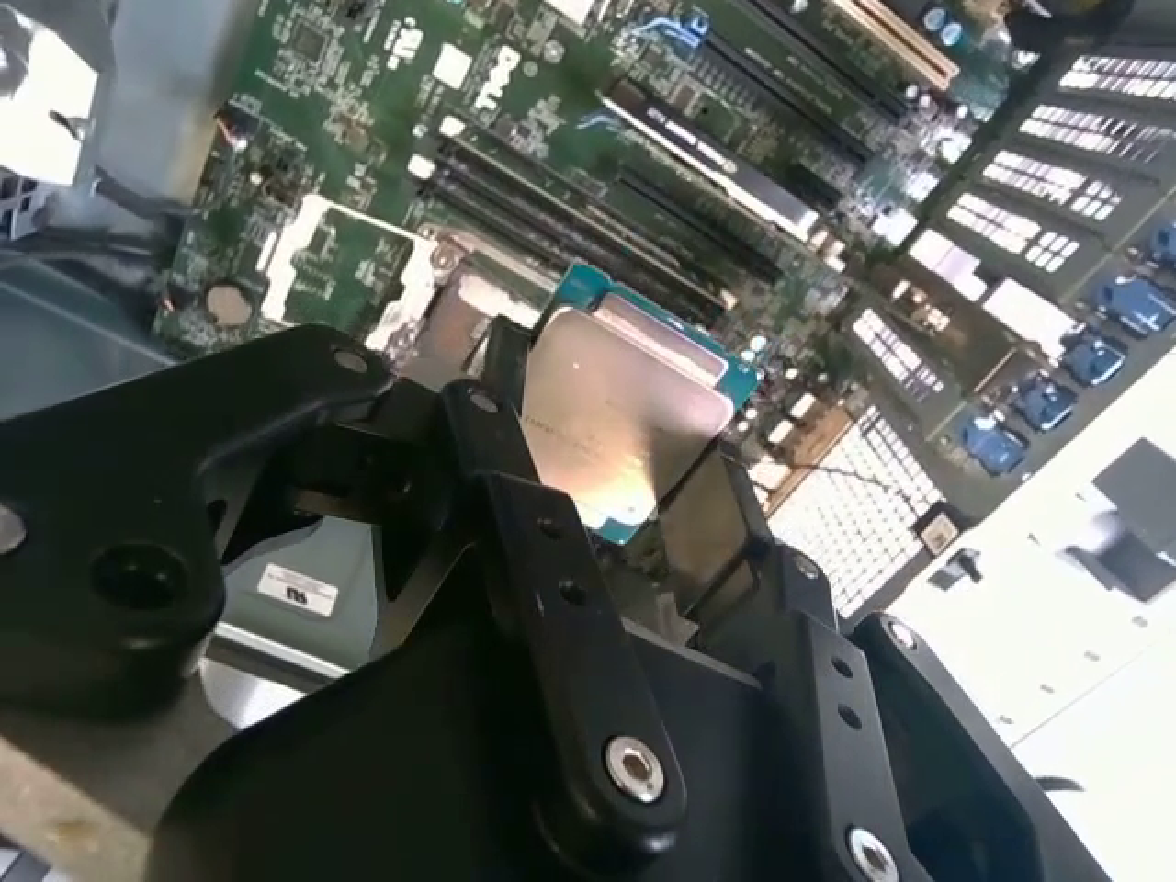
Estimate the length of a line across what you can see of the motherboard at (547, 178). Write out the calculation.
True size ≈ 32.6 cm
Edges: (203, 178), (938, 178)
Size in pixels = 938 - 203 = 735 px
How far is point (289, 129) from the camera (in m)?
0.31
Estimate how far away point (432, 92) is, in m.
0.30
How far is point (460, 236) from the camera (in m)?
0.33
